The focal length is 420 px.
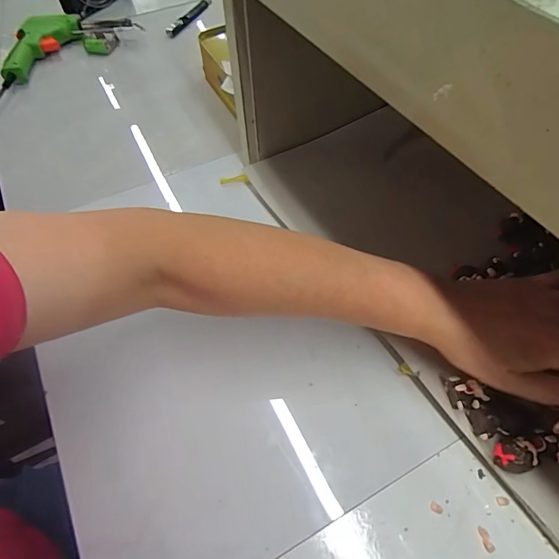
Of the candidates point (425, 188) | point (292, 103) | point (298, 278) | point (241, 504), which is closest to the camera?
point (298, 278)

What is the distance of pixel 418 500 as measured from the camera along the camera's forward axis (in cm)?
30.9

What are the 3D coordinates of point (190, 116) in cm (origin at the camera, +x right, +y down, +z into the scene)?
(-12.0, -22.3, 56.5)

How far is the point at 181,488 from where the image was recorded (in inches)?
12.55

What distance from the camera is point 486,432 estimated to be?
1.003ft

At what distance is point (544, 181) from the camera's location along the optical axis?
168 millimetres

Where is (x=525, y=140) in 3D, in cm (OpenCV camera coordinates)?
(10.2, -5.8, 16.8)

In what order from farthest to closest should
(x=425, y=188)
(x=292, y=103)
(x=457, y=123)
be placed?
(x=425, y=188), (x=292, y=103), (x=457, y=123)

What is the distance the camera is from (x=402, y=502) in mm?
308

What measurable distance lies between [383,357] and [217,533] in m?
0.189

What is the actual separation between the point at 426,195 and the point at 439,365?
0.271 meters

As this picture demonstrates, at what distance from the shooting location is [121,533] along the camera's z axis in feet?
0.985

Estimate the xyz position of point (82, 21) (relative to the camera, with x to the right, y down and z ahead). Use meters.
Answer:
(-0.309, -0.407, 0.656)

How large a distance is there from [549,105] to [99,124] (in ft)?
1.880

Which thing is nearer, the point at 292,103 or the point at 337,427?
the point at 337,427

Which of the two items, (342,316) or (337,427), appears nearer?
(342,316)

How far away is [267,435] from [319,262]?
0.155 meters

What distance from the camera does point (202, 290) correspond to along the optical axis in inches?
10.68

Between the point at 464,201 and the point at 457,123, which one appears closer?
the point at 457,123

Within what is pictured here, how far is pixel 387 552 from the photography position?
0.291 metres

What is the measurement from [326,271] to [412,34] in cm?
14.3

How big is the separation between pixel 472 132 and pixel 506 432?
0.235m

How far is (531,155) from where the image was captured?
168mm
